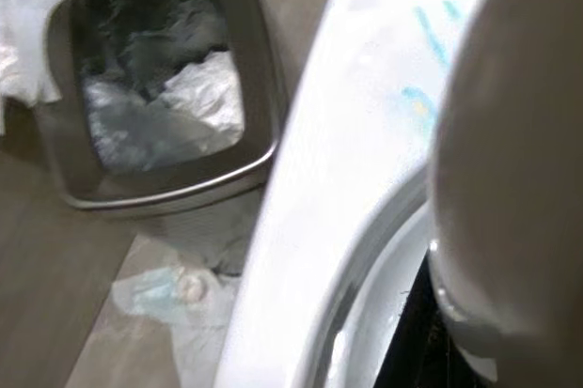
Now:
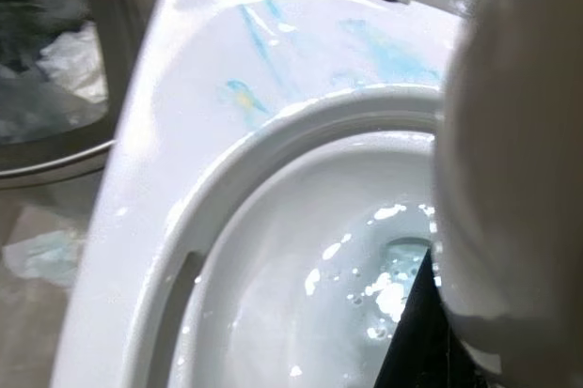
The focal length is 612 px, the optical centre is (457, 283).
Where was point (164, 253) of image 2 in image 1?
[333, 281]
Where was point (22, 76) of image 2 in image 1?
[149, 106]
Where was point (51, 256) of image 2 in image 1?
[158, 293]
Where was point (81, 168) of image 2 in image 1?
[207, 198]
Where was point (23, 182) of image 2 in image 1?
[148, 212]
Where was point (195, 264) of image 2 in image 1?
[352, 296]
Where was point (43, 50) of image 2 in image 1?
[167, 82]
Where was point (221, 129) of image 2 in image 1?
[396, 141]
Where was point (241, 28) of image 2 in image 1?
[418, 31]
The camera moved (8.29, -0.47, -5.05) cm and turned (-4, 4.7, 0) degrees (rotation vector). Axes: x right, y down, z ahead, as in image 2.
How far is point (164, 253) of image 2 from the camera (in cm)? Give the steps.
Match in image 1: (333, 281)
Lens distortion: small
With the camera's turn undone = (333, 281) rotated by (4, -4.7, 0) degrees = (279, 238)
Shift in x = 279 - 164 = 115 px
Pixels from centre = 279 - 457 = -178 px
Depth = (focal length · move right - pixels from centre · move ahead) / shift = (612 · 8.29 - (-178) · (-5.05)) / 115 = (5073.48 - 898.9) / 115 = 4174.58 / 115 = 36.3 cm
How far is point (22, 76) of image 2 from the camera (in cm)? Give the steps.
Match in image 1: (149, 106)
Lens distortion: too large to triangulate
Depth ≈ 52.8 cm
